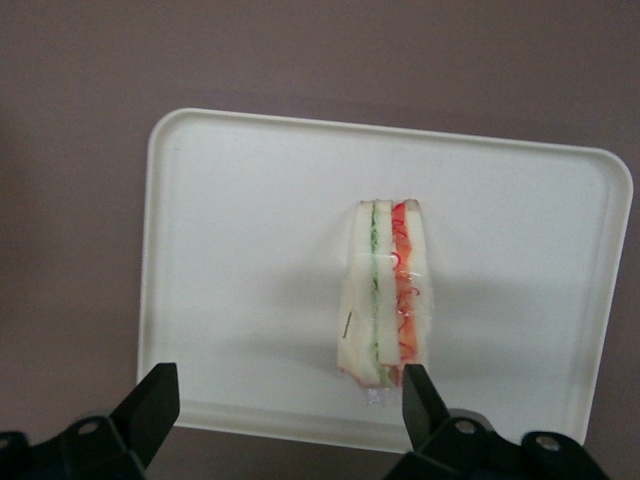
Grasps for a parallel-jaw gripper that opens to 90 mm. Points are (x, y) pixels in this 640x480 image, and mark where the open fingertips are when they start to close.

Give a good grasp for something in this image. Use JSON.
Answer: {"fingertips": [[335, 286], [441, 300]]}

